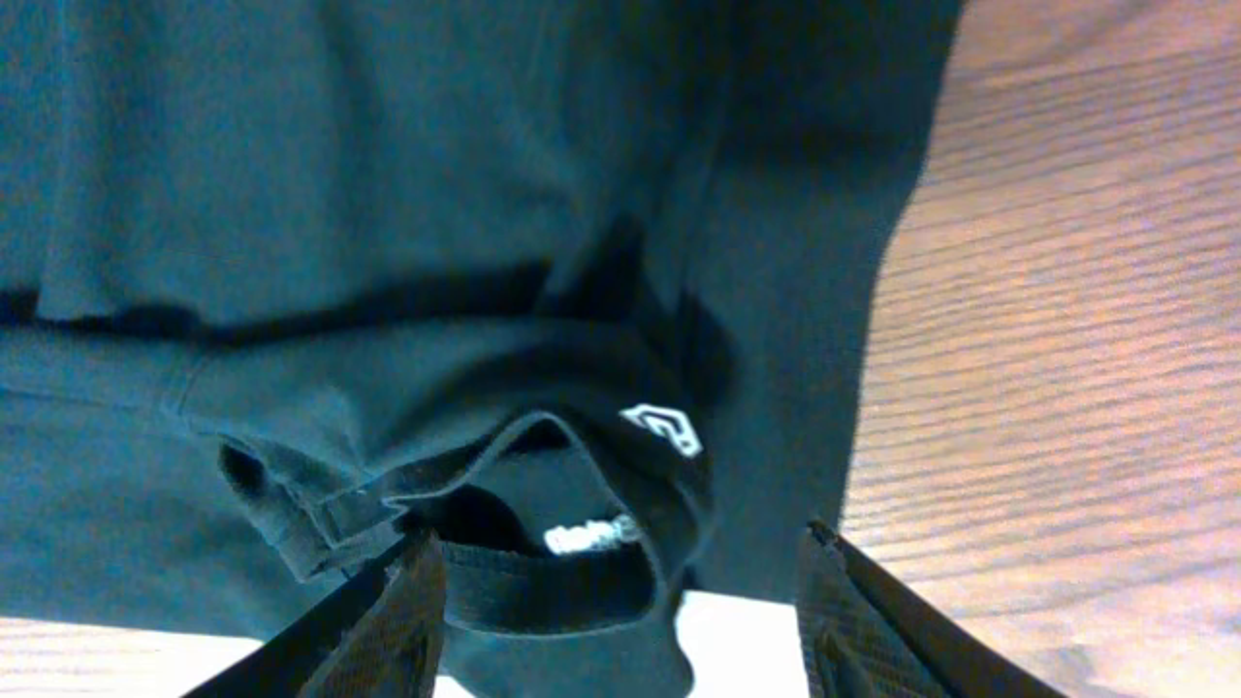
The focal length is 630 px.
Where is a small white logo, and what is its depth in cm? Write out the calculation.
Location: (662, 419)
Edges: (638, 405), (703, 447)
Apparent span = √((703 − 638)² + (447 − 405)²) = 77 px
Real span ≈ 1.9 cm
Depth = focal length × real span ÷ apparent span = 630 × 1.9 ÷ 77 = 15.5 cm
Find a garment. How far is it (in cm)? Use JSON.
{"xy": [369, 206], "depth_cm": 18.0}
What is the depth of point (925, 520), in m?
0.199
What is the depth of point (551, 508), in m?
0.170
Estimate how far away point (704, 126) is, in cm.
16.9
